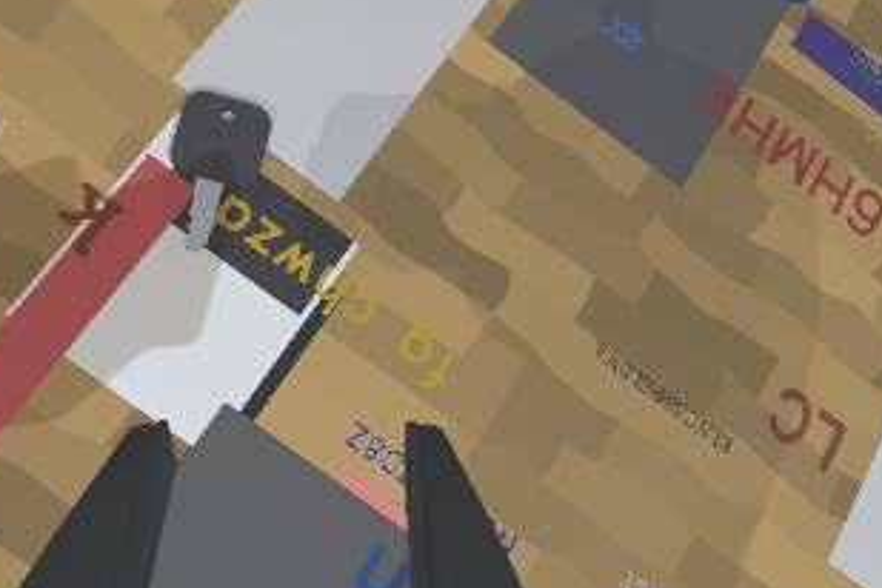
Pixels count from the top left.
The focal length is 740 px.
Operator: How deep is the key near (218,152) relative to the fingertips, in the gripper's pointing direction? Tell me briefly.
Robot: 0.109 m more.
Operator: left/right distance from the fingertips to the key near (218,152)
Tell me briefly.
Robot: Approximately 0.029 m to the left.
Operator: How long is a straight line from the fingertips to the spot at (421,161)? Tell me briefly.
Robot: Estimated at 0.126 m.
